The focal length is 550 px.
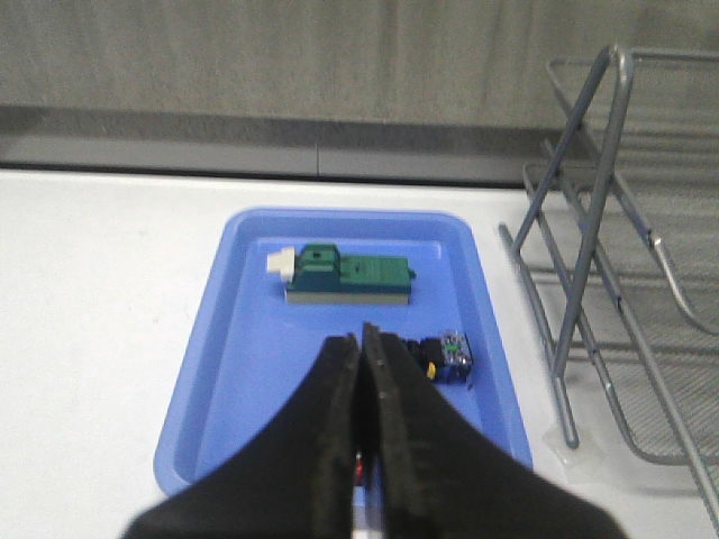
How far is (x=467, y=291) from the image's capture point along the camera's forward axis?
0.538 m

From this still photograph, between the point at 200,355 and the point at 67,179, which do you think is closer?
the point at 200,355

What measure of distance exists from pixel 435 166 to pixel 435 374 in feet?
1.048

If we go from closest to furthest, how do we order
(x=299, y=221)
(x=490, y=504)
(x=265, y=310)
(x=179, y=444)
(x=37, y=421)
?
(x=490, y=504)
(x=179, y=444)
(x=37, y=421)
(x=265, y=310)
(x=299, y=221)

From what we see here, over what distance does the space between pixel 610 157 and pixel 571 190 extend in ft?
0.337

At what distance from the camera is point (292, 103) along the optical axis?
676mm

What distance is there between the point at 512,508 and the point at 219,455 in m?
0.399

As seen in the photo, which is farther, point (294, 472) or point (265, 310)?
point (265, 310)

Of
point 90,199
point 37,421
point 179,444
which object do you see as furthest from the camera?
point 90,199

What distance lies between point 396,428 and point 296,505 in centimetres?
2.2

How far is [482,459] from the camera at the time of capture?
0.070 m

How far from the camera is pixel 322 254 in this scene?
53.0cm

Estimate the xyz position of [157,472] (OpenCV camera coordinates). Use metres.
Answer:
(-0.137, 0.154, 0.376)

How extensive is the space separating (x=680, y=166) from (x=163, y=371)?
1.638 ft

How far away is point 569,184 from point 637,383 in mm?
179

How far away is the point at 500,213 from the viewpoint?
2.240ft

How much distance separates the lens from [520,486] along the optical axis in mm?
64

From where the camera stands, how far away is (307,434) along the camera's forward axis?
77mm

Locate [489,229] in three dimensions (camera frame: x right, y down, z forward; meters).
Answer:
(0.153, -0.018, 0.655)

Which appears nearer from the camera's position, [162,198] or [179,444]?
[179,444]

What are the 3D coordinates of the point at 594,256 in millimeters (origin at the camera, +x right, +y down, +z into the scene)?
(175, 9, 413)

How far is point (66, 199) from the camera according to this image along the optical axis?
0.671m

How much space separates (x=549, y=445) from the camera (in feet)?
1.447
